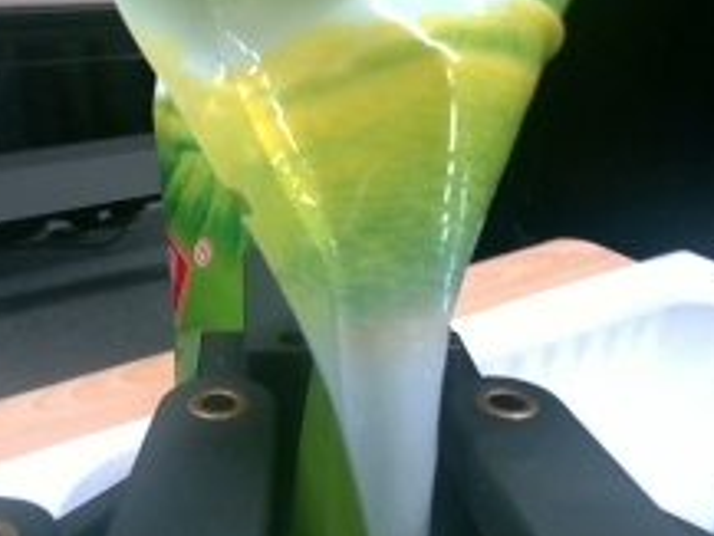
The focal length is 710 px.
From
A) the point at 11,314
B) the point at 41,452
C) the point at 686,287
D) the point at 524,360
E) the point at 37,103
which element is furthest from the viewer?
the point at 37,103

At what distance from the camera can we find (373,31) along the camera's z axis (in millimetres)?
82

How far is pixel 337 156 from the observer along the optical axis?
0.264 ft

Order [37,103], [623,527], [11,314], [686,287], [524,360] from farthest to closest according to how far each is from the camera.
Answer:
[37,103] > [11,314] > [686,287] > [524,360] > [623,527]

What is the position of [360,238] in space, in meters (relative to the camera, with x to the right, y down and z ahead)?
(0.000, -0.003, 0.079)

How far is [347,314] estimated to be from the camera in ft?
0.255

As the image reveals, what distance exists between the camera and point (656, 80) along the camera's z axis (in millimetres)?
776

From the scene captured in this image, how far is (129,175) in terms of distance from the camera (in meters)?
1.679

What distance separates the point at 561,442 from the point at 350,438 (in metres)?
0.021

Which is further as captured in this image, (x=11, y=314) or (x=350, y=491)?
(x=11, y=314)

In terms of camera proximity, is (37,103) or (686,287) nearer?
(686,287)

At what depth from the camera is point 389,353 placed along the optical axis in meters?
0.077

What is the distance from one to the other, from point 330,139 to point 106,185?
1.683 meters

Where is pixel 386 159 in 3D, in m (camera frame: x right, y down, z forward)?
(0.003, -0.012, 0.080)

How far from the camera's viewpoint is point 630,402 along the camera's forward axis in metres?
0.269

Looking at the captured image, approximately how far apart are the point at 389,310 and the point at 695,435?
231 millimetres

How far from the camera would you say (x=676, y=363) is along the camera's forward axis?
0.865 ft

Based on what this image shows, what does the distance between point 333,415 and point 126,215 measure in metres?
2.144

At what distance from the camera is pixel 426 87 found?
82 mm

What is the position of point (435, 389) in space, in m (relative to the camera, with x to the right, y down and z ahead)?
(0.008, 0.013, 0.079)

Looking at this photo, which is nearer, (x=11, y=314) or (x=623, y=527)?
(x=623, y=527)

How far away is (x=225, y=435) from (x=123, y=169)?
1699 mm

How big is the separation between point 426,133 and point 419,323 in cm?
2.1
